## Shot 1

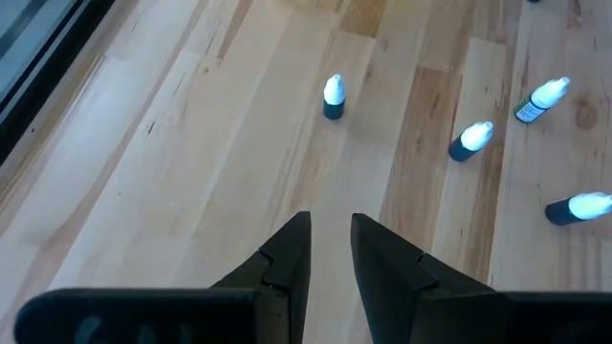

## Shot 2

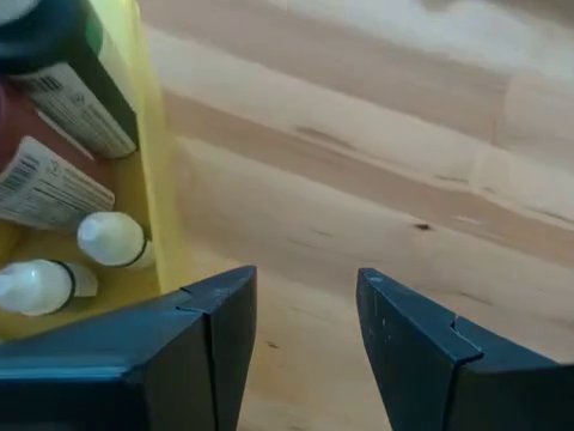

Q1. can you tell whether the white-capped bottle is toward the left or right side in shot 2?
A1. left

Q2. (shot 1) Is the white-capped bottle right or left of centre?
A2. right

